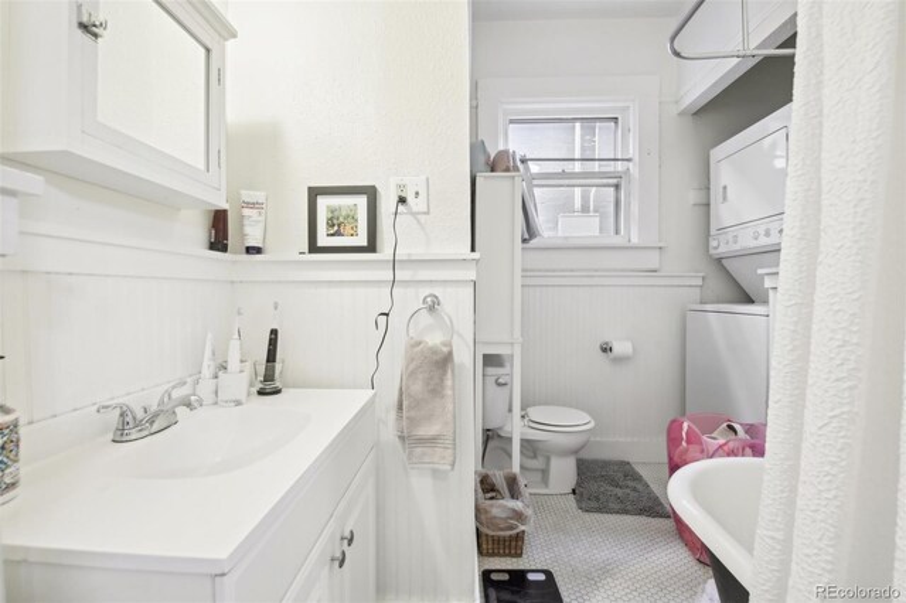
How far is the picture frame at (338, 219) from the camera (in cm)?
124.2
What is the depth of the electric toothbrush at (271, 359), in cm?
115.3
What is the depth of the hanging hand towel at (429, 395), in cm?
117.6
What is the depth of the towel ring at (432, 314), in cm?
122.9
